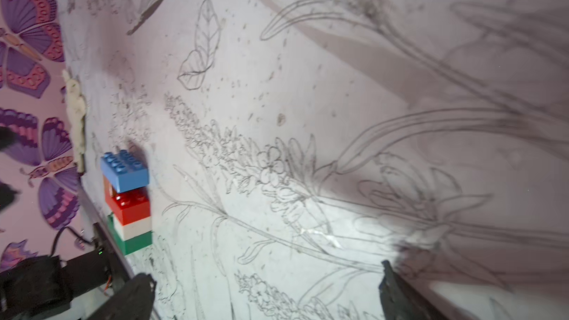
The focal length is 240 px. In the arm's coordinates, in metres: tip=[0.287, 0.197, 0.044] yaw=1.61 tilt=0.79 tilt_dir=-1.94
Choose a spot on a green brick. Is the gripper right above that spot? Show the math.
Green brick: at (140, 241)
Spot straight below the gripper: (316, 246)
Error right in the picture ≈ -0.236 m
Error up in the picture ≈ -0.088 m, after correcting for the viewing angle (in raw pixels, the point is above the landing spot)
Picture right, in the arm's axes = (cos(yaw), sin(yaw)) = (cos(1.61), sin(1.61)) = (-0.039, 0.999)
Picture up, in the arm's axes = (-sin(yaw), cos(yaw)) = (-0.999, -0.039)
Move = error right × picture right + error up × picture up = -0.236 × (-0.039, 0.999) + (-0.088) × (-0.999, -0.039) = (0.097, -0.232) m
Goal = tip + move = (0.287, 0.197) + (0.097, -0.232) = (0.384, -0.035) m
Distance to move = √(0.097² + (-0.232)²) = 0.251 m
Lined up (within 0.02 m)? 0.251 ≥ 0.02, so no
